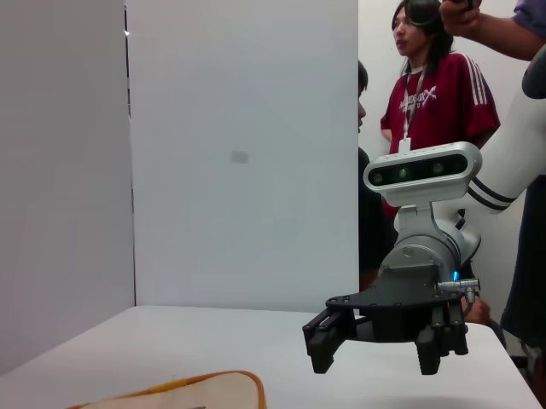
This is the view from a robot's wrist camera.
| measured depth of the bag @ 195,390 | 499 mm. |
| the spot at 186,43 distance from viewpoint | 805 mm. |
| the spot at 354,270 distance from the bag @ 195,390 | 376 mm. |
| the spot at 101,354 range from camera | 653 mm. |
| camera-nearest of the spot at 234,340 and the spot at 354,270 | The spot at 234,340. |
